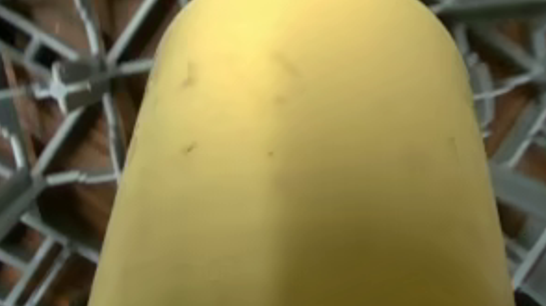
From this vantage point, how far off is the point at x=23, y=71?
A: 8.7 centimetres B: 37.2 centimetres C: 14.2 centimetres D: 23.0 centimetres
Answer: D
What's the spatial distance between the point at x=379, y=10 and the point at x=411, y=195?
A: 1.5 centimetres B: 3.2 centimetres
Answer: B
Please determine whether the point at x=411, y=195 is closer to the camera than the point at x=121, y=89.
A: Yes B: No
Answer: A
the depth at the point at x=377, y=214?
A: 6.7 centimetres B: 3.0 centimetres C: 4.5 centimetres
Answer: A
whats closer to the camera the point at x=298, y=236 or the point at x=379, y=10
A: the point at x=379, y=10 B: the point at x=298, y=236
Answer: B
